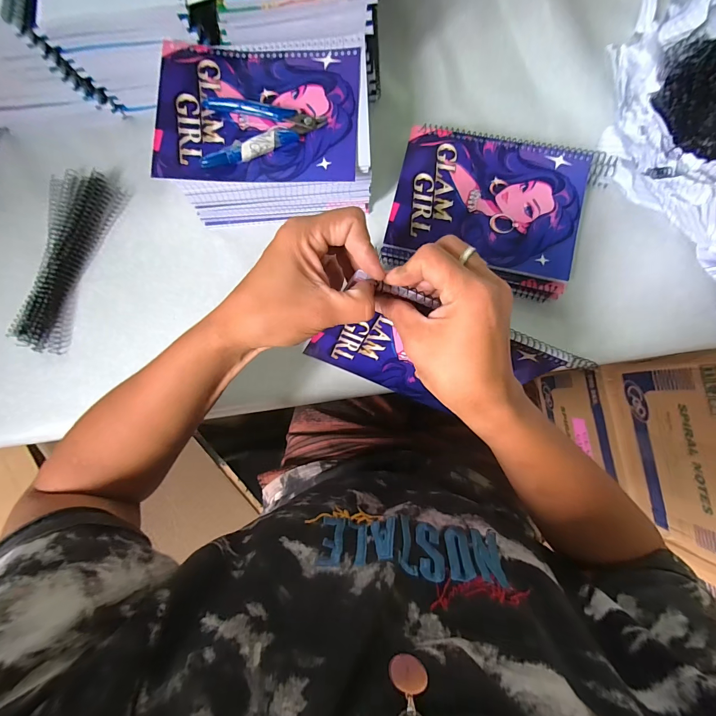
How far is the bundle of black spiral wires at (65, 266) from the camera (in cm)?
40.2
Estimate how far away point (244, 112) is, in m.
0.33
